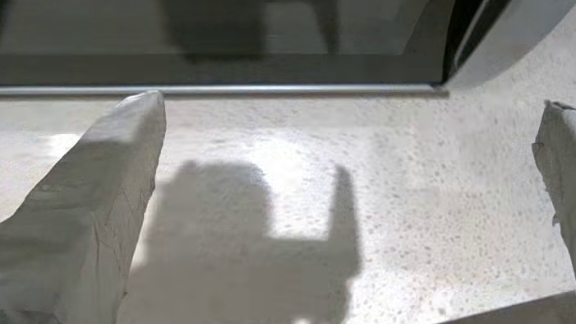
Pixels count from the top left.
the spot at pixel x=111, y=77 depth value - 36 cm
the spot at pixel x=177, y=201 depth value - 36 cm
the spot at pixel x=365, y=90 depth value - 37 cm
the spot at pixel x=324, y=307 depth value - 34 cm
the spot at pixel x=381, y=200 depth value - 36 cm
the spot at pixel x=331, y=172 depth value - 36 cm
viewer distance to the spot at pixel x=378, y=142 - 37 cm
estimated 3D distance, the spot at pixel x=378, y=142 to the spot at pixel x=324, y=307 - 12 cm
